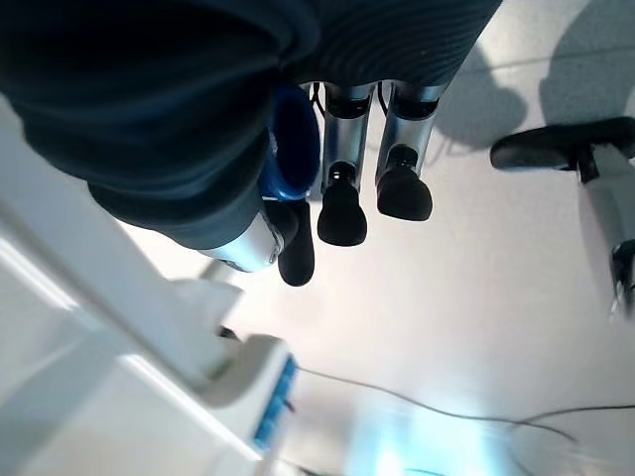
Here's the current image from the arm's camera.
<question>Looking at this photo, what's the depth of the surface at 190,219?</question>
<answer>6.7 cm.</answer>
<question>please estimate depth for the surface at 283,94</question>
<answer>9.5 cm.</answer>
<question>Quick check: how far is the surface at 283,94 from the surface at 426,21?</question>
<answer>4.1 cm.</answer>
